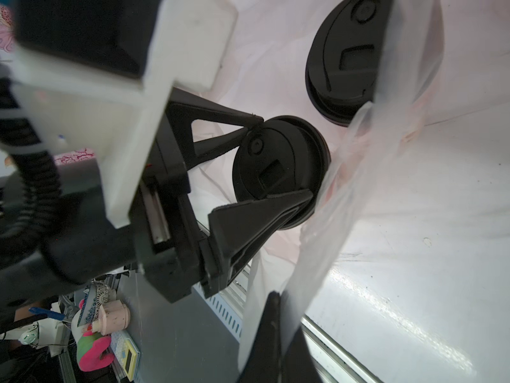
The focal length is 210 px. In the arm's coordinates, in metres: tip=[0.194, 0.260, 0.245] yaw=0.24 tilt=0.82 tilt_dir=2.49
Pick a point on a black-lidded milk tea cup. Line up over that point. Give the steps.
Black-lidded milk tea cup: at (279, 168)
Where the gripper would land: (376, 246)
Offset right in the picture ≈ -0.032 m
Offset up in the picture ≈ 0.070 m
Picture right, in the arm's axes = (cos(yaw), sin(yaw)) = (cos(0.24), sin(0.24)) = (0.971, 0.238)
Picture up, in the arm's axes = (-sin(yaw), cos(yaw)) = (-0.238, 0.971)
Move = offset right * picture right + offset up * picture up = -0.032 * (0.971, 0.238) + 0.070 * (-0.238, 0.971) = (-0.048, 0.060) m
Goal = tip + move = (0.194, 0.260) + (-0.048, 0.060) = (0.146, 0.320) m
Length of the move = sqrt((-0.048)^2 + 0.060^2) = 0.077 m
Already lined up (within 0.02 m)? 0.077 >= 0.02, so no
